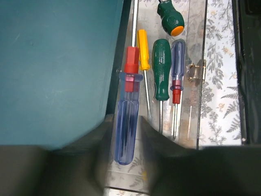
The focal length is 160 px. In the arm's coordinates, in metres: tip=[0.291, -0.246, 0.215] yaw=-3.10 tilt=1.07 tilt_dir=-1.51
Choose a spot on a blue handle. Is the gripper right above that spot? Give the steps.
Blue handle: pixel (127, 106)
Where the gripper would land: (125, 118)
Error right in the picture ~ 0.001 m
Error up in the picture ~ 0.010 m
Picture right, in the arm's axes = (cos(yaw), sin(yaw)) = (cos(-3.10), sin(-3.10)) = (-0.999, -0.042)
Picture up, in the arm's axes = (-sin(yaw), cos(yaw)) = (0.042, -0.999)
Move = error right * picture right + error up * picture up = 0.001 * (-0.999, -0.042) + 0.010 * (0.042, -0.999) = (-0.001, -0.010) m
Goal = tip + move = (0.291, -0.246) + (-0.001, -0.010) = (0.290, -0.256) m
Distance to move = sqrt((-0.001)**2 + (-0.010)**2) = 0.010 m
Lined up (within 0.02 m)? 0.010 < 0.02, so yes
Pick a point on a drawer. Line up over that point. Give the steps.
Drawer: pixel (195, 37)
Where the gripper would land: (125, 118)
Error right in the picture ~ 0.150 m
Error up in the picture ~ 0.202 m
Picture right, in the arm's axes = (cos(yaw), sin(yaw)) = (cos(-3.10), sin(-3.10)) = (-0.999, -0.042)
Picture up, in the arm's axes = (-sin(yaw), cos(yaw)) = (0.042, -0.999)
Move = error right * picture right + error up * picture up = 0.150 * (-0.999, -0.042) + 0.202 * (0.042, -0.999) = (-0.141, -0.208) m
Goal = tip + move = (0.291, -0.246) + (-0.141, -0.208) = (0.150, -0.454) m
Distance to move = sqrt((-0.141)**2 + (-0.208)**2) = 0.251 m
Lined up before moving (within 0.02 m)? 0.251 >= 0.02, so no
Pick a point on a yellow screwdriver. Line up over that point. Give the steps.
Yellow screwdriver: pixel (143, 46)
Where the gripper would land: (125, 118)
Error right in the picture ~ 0.022 m
Error up in the picture ~ 0.122 m
Picture right, in the arm's axes = (cos(yaw), sin(yaw)) = (cos(-3.10), sin(-3.10)) = (-0.999, -0.042)
Picture up, in the arm's axes = (-sin(yaw), cos(yaw)) = (0.042, -0.999)
Move = error right * picture right + error up * picture up = 0.022 * (-0.999, -0.042) + 0.122 * (0.042, -0.999) = (-0.017, -0.123) m
Goal = tip + move = (0.291, -0.246) + (-0.017, -0.123) = (0.274, -0.369) m
Distance to move = sqrt((-0.017)**2 + (-0.123)**2) = 0.124 m
Lined up before moving (within 0.02 m)? 0.124 >= 0.02, so no
